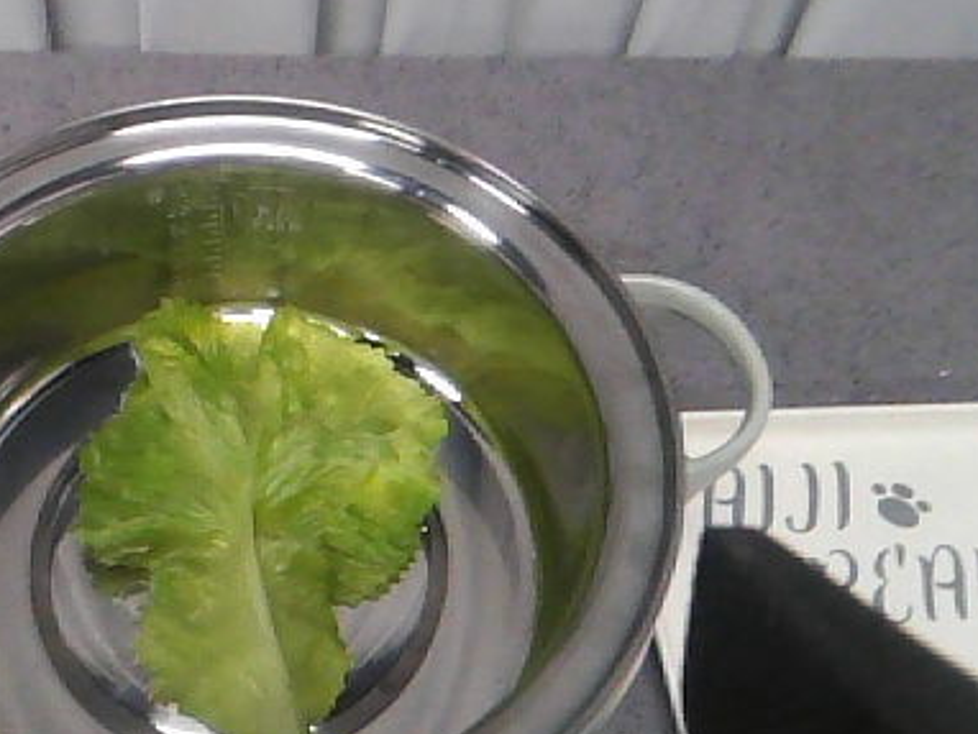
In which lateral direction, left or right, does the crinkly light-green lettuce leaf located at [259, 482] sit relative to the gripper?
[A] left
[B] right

A

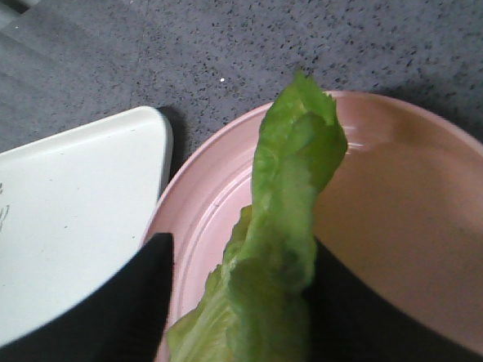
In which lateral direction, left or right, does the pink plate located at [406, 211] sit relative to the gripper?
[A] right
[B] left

A

